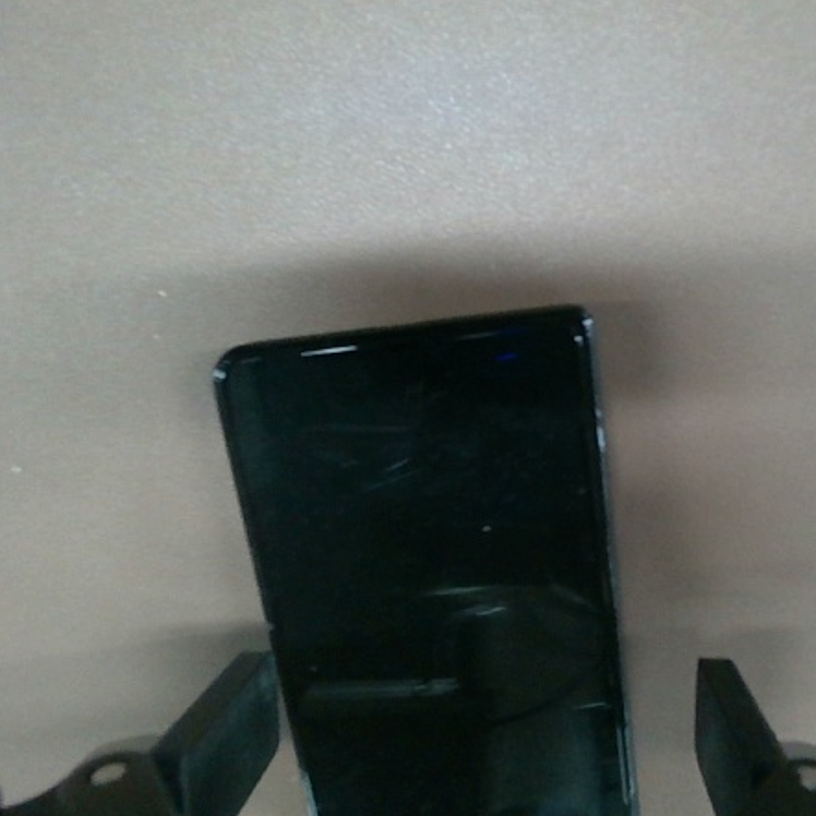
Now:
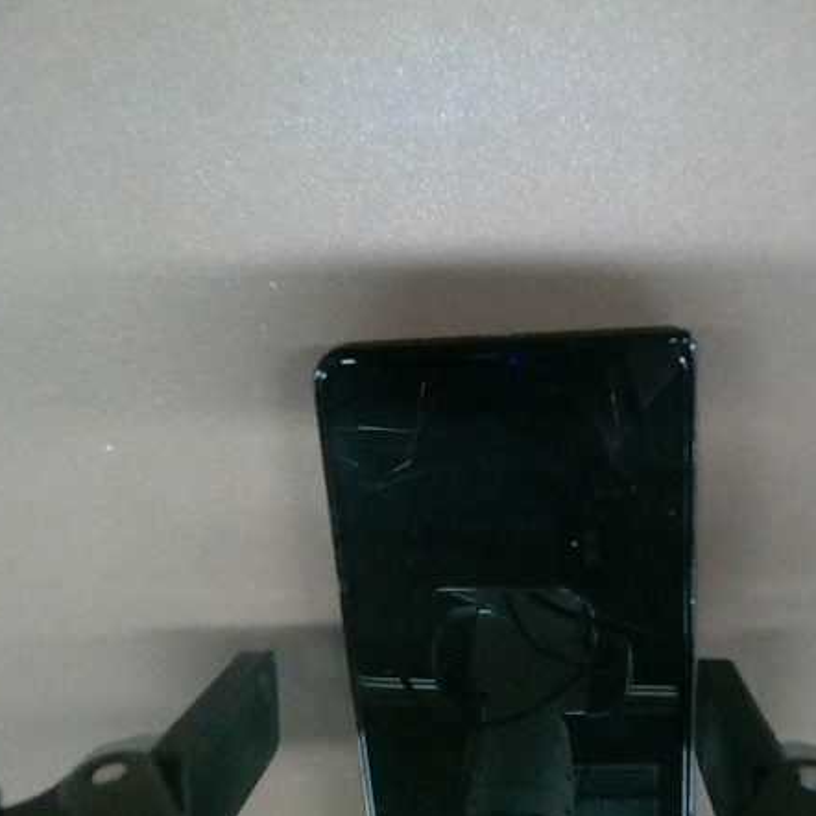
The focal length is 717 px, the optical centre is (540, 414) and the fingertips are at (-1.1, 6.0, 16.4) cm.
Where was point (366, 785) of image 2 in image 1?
[305, 782]
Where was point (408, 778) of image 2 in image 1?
[345, 771]
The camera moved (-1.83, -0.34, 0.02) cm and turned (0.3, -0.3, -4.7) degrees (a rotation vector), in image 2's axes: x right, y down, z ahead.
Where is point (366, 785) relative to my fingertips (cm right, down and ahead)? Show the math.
In image 1: (305, 782)
Lens distortion: small
Without the rotation = (305, 782) rotated by (-0.3, 0.3, 4.7) degrees = (279, 766)
Disparity in x = 279 − 366 = -87 px
Pixels from centre = 279 − 540 = -261 px
Depth = (focal length × move right − pixels from centre × move ahead) / disparity = (717 × (-1.83) − (-261) × 0.02) / (-87) = (-1312.11 − (-5.22)) / (-87) = -1306.89 / (-87) = 15.0 cm
Right of the camera = (x − centre x) × depth / focal length = (366 − 540) × 15.0 / 717 = -3.6 cm
Down from the camera = (y − centre y) × depth / focal length = (785 − 414) × 15.0 / 717 = 7.8 cm
Offset = (right, down, depth) − fingertips = (-3.6, 7.8, 15.0) − (-1.1, 6.0, 16.4) = (-2.5, 1.8, -1.4) cm
Would closing now pinch that exact spot? maybe
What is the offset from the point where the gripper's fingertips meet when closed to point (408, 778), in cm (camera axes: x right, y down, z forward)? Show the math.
In image 1: (345, 771)
Lens distortion: small
Without the rotation = (345, 771) rotated by (-0.3, 0.3, 4.7) degrees = (320, 758)
Disparity in x = 320 − 408 = -88 px
Pixels from centre = 320 − 540 = -220 px
Depth = (focal length × move right − pixels from centre × move ahead) / disparity = (717 × (-1.83) − (-220) × 0.02) / (-88) = (-1312.11 − (-4.4)) / (-88) = -1307.71 / (-88) = 14.9 cm
Right of the camera = (x − centre x) × depth / focal length = (408 − 540) × 14.9 / 717 = -2.7 cm
Down from the camera = (y − centre y) × depth / focal length = (778 − 414) × 14.9 / 717 = 7.6 cm
Offset = (right, down, depth) − fingertips = (-2.7, 7.6, 14.9) − (-1.1, 6.0, 16.4) = (-1.6, 1.6, -1.5) cm
Would closing now pinch that exact spot? maybe
